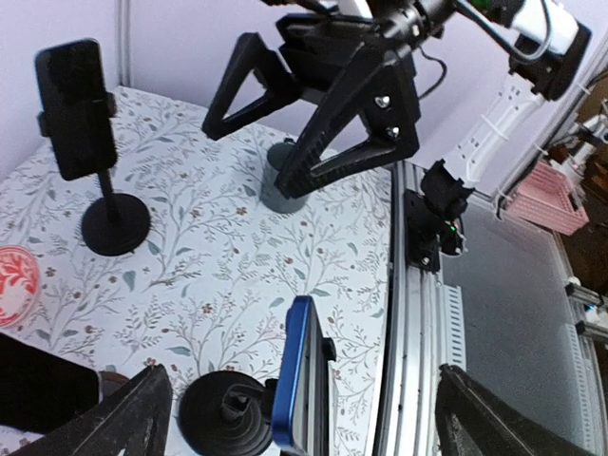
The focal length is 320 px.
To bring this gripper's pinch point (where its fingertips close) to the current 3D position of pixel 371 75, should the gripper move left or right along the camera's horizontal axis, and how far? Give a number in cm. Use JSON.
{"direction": "right", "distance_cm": 3.0}

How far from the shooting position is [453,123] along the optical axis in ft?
2.14

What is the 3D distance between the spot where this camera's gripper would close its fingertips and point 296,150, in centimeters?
10.0

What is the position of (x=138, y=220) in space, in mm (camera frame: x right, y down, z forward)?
(-243, -4, 443)

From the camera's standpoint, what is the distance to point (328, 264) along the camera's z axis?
0.50m

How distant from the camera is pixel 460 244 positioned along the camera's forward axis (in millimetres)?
603

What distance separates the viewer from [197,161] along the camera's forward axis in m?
0.57

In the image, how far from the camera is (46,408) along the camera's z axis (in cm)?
17.0

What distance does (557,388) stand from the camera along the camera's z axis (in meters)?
0.43

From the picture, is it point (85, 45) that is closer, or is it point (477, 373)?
point (85, 45)

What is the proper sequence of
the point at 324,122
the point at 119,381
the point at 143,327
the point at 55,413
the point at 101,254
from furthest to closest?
1. the point at 101,254
2. the point at 143,327
3. the point at 119,381
4. the point at 55,413
5. the point at 324,122

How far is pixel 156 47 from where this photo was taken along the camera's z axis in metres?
0.65

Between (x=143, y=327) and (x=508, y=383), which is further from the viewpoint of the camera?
(x=508, y=383)

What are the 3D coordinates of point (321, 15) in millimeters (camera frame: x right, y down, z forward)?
(12, -127, 169)

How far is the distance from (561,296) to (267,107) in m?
0.80

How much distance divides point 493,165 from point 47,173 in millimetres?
959

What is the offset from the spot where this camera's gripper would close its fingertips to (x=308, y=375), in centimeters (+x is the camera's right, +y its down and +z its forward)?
(0.3, 1.4, 3.6)

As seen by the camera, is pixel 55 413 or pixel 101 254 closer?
pixel 55 413

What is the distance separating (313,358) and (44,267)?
428 mm

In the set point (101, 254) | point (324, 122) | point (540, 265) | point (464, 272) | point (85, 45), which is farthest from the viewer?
point (540, 265)

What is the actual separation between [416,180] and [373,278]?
0.32m

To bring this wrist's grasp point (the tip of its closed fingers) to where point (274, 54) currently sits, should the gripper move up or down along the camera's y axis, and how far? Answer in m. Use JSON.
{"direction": "up", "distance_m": 0.172}

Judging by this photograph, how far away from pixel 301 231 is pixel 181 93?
499 millimetres

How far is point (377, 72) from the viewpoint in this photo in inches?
4.95

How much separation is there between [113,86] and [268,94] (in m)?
0.70

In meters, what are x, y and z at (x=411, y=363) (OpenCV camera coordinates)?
(0.158, 0.199, 0.415)

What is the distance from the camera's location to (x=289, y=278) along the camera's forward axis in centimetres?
46.1
